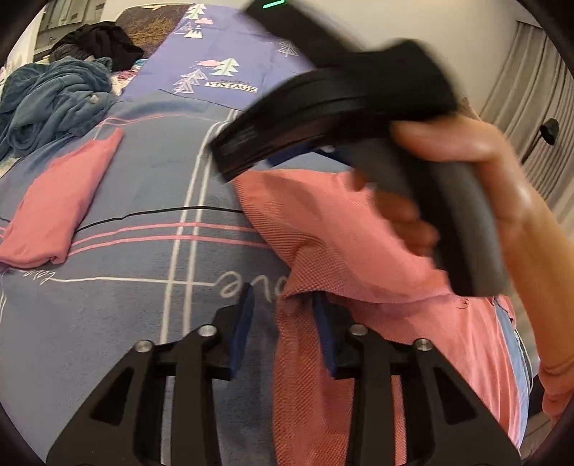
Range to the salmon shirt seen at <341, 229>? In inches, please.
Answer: 7.3 inches
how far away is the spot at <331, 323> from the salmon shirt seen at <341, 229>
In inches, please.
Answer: 4.3 inches
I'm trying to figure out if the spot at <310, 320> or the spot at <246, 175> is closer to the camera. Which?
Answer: the spot at <310, 320>
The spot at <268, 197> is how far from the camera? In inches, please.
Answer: 7.2 inches
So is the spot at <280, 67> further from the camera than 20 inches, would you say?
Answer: yes
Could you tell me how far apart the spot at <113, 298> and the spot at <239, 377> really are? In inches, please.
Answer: 3.8 inches
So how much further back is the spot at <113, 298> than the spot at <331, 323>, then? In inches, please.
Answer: 0.8 inches
